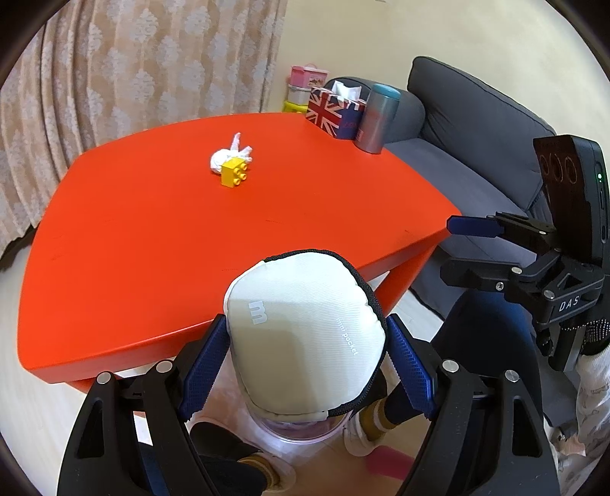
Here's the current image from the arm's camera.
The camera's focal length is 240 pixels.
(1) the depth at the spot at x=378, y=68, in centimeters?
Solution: ~109.5 cm
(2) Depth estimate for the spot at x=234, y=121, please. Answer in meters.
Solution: ~0.474 m
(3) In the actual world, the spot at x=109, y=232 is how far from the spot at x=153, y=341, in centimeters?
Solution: ~15.9 cm
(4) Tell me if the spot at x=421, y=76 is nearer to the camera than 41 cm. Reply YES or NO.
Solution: NO
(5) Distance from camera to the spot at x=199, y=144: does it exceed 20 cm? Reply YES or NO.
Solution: YES
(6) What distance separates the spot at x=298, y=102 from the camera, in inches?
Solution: ~52.7 in
